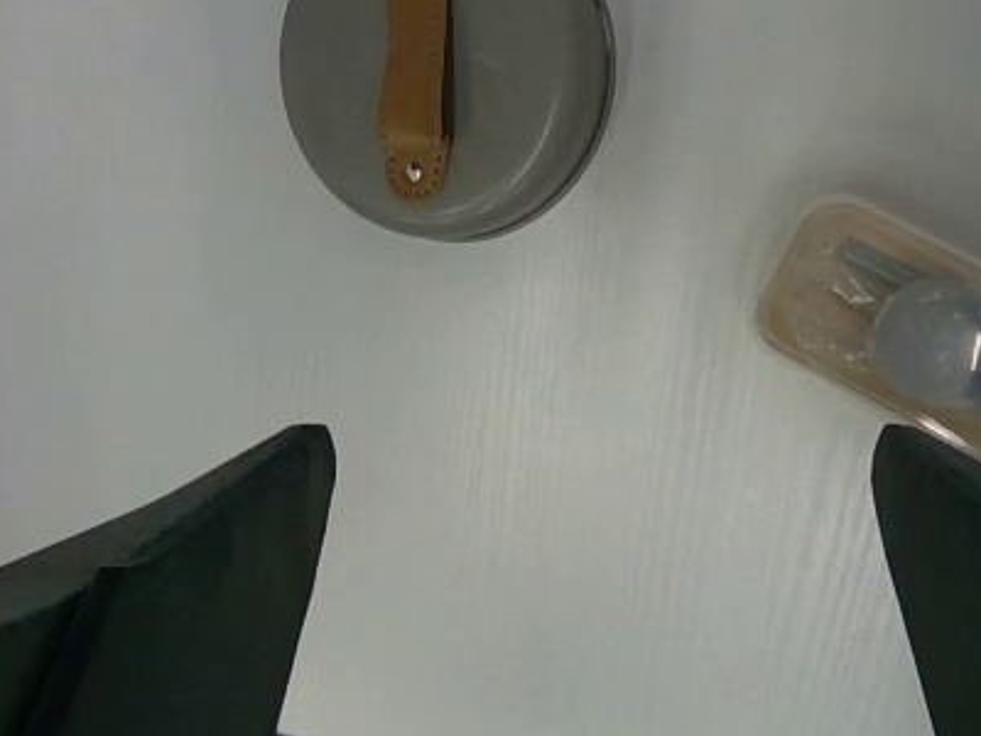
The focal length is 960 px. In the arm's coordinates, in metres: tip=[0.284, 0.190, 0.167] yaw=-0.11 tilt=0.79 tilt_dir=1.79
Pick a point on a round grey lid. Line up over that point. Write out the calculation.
Round grey lid: pixel (528, 101)
Spot straight below the gripper: (750, 331)
Gap right in the image ≈ -0.065 m
Gap up in the image ≈ 0.066 m
Image right, in the arm's axes = (cos(yaw), sin(yaw)) = (cos(-0.11), sin(-0.11)) = (0.994, -0.110)
Image up, in the arm's axes = (-sin(yaw), cos(yaw)) = (0.110, 0.994)
Move = gap right × image right + gap up × image up = -0.065 × (0.994, -0.110) + 0.066 × (0.110, 0.994) = (-0.057, 0.073) m
Goal = tip + move = (0.284, 0.190) + (-0.057, 0.073) = (0.227, 0.263) m
Length of the move = √((-0.057)² + 0.073²) = 0.093 m
Lined up already (within 0.02 m)? 0.093 ≥ 0.02, so no
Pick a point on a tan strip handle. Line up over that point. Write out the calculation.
Tan strip handle: pixel (413, 126)
Spot straight below the gripper: (750, 331)
Gap right in the image ≈ -0.096 m
Gap up in the image ≈ 0.060 m
Image right, in the arm's axes = (cos(yaw), sin(yaw)) = (cos(-0.11), sin(-0.11)) = (0.994, -0.110)
Image up, in the arm's axes = (-sin(yaw), cos(yaw)) = (0.110, 0.994)
Move = gap right × image right + gap up × image up = -0.096 × (0.994, -0.110) + 0.060 × (0.110, 0.994) = (-0.089, 0.070) m
Goal = tip + move = (0.284, 0.190) + (-0.089, 0.070) = (0.195, 0.260) m
Length of the move = √((-0.089)² + 0.070²) = 0.113 m
Lined up already (within 0.02 m)? 0.113 ≥ 0.02, so no
